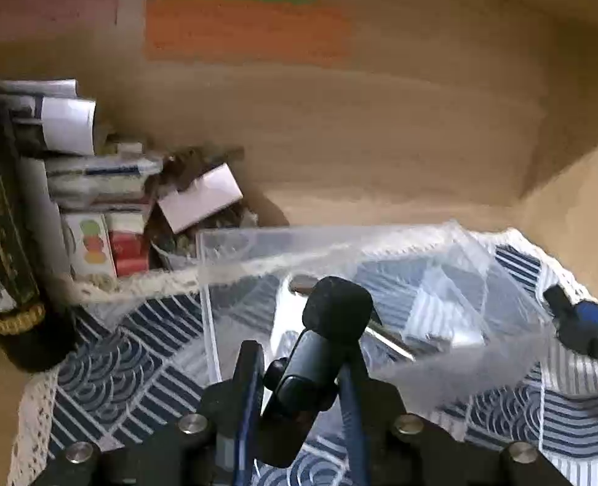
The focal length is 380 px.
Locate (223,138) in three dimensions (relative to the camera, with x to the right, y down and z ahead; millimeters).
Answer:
(-78, -109, 378)

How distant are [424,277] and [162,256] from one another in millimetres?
277

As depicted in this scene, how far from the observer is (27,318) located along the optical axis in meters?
0.218

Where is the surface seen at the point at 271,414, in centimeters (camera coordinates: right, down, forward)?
(-0.9, 5.3, 10.8)

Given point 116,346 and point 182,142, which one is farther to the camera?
point 182,142

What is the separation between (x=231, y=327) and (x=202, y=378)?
0.210ft

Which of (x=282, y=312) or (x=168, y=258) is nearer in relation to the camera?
(x=282, y=312)

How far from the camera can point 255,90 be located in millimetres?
359

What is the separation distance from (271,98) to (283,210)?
13.3cm

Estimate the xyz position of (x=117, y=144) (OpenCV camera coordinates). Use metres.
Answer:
(-0.164, -0.090, 0.306)

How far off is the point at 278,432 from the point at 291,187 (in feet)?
1.133

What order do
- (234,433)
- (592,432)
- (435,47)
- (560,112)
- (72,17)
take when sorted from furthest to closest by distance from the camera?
(560,112)
(435,47)
(72,17)
(592,432)
(234,433)

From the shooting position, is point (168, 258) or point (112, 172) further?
point (168, 258)

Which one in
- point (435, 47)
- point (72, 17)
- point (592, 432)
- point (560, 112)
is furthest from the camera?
point (560, 112)

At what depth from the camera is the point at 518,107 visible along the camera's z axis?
43.4 centimetres

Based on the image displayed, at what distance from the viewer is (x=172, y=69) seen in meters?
0.325

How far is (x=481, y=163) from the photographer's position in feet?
1.551

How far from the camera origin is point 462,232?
35.3 cm

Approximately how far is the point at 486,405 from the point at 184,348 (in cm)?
25.0

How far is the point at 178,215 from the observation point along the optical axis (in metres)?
0.327

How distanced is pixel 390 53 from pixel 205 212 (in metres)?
0.259

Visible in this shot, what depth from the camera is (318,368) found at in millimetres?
104

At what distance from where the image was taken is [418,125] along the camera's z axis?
0.423 m
